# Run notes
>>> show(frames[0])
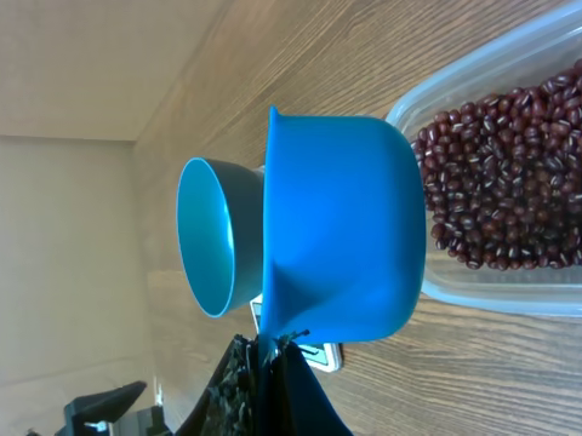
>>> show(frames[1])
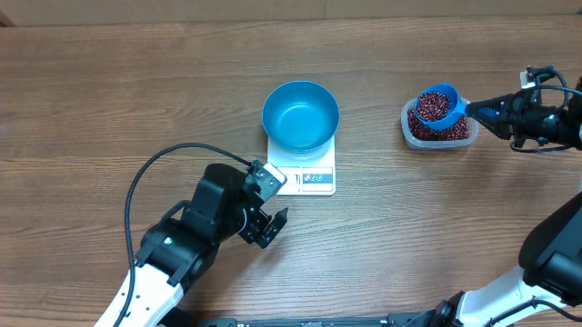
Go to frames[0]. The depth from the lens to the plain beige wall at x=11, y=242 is 38.4 inches.
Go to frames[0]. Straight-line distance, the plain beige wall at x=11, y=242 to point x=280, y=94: 35.7 inches.
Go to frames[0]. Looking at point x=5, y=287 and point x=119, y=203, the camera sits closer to point x=5, y=287.
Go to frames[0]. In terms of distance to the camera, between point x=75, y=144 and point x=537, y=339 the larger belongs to point x=75, y=144.
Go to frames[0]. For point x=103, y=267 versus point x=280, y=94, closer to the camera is point x=280, y=94.
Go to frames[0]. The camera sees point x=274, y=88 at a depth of 18.0 inches.
